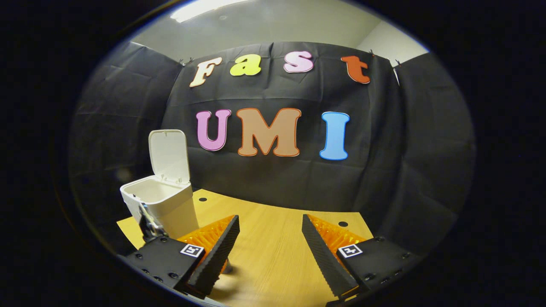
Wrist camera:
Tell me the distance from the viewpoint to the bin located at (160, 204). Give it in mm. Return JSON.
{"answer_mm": 243}

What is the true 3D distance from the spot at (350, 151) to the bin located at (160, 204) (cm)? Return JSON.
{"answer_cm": 82.1}

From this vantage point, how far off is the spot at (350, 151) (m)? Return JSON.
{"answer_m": 0.649}

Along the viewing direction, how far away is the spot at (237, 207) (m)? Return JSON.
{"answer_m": 0.766}

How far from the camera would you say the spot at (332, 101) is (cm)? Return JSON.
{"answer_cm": 62.9}

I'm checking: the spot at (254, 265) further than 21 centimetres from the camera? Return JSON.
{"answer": true}

